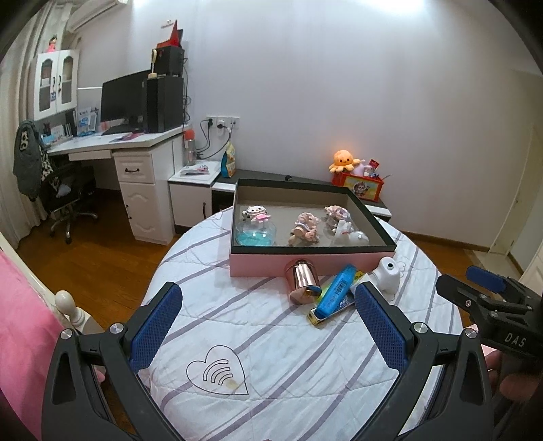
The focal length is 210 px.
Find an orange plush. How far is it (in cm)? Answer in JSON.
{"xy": [343, 159], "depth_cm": 126.1}
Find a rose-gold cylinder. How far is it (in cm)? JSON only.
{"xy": [304, 287], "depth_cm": 25.8}
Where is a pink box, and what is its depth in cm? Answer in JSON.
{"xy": [283, 199], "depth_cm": 50.0}
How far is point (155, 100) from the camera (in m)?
0.98
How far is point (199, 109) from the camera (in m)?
1.31
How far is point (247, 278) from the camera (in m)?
0.30
